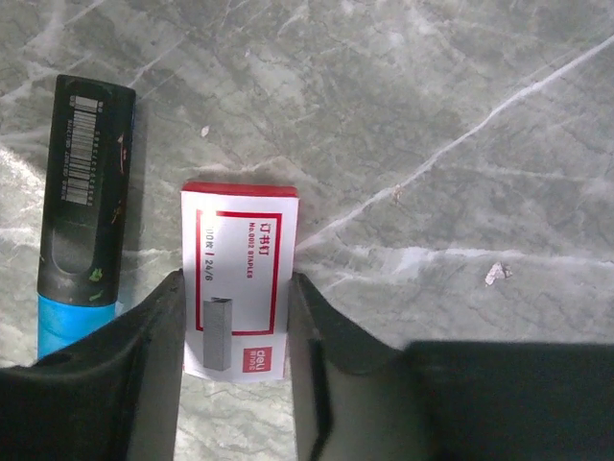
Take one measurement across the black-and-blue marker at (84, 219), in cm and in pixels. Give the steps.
Physical span ≈ 2.6 cm
Endpoints: (42, 216), (124, 223)
Apparent span = √((124 - 42)² + (223 - 216)²) = 82 px
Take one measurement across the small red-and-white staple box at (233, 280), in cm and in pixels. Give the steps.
Physical span ≈ 6.8 cm
Endpoints: (227, 381), (240, 184)
Apparent span = √((240 - 227)² + (381 - 184)²) = 197 px
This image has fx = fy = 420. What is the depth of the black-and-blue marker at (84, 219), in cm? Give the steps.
Depth = focal length × physical span / apparent span = 420 × 2.6 / 82 = 13.3 cm
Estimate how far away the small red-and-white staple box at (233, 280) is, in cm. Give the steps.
Depth = focal length × physical span / apparent span = 420 × 6.8 / 197 = 14.5 cm
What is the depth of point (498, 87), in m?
0.13
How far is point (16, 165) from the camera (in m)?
0.14
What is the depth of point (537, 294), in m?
0.15
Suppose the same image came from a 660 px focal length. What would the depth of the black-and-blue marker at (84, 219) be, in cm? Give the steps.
Depth = focal length × physical span / apparent span = 660 × 2.6 / 82 = 20.9 cm
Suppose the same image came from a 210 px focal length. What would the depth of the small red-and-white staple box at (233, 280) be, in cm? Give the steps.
Depth = focal length × physical span / apparent span = 210 × 6.8 / 197 = 7.2 cm
